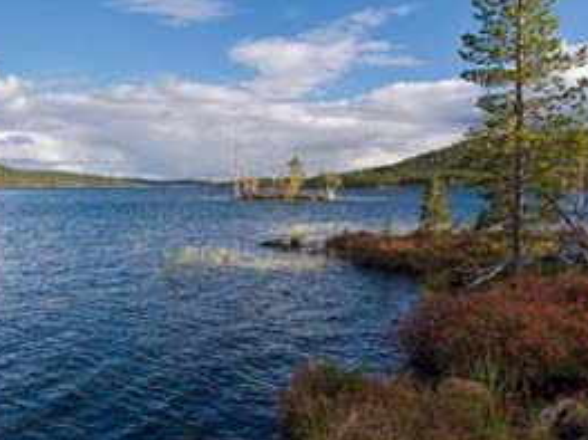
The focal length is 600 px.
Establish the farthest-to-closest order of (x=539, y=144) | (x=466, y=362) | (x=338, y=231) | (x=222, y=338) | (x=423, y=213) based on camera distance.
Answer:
(x=338, y=231) → (x=423, y=213) → (x=539, y=144) → (x=222, y=338) → (x=466, y=362)

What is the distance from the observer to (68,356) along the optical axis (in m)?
22.3

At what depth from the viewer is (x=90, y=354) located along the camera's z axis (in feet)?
74.7

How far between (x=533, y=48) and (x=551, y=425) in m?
20.9

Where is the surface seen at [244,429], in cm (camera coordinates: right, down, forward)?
(-147, 559, 1662)

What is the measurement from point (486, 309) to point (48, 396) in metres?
14.4

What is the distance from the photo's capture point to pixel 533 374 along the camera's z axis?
1851 centimetres

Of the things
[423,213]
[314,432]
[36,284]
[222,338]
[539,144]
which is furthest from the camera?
[423,213]

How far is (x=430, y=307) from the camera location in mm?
23041

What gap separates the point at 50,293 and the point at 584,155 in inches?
1151

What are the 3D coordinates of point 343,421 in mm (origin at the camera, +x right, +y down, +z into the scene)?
(963, 4622, 14847)

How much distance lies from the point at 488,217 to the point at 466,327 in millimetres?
15923

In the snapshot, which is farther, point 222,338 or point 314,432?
point 222,338

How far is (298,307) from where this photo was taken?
110ft

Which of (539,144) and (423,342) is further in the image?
(539,144)

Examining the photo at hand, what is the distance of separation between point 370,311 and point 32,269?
25990 millimetres

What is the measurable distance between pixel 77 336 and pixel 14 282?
50.7ft

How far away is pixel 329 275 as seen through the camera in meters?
44.6

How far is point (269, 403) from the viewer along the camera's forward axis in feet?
62.0

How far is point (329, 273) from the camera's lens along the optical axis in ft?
149

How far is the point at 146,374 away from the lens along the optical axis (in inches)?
818

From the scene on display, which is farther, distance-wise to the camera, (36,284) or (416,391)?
(36,284)

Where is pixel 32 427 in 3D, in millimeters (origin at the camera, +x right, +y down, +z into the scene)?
(-7121, 5647, 15693)
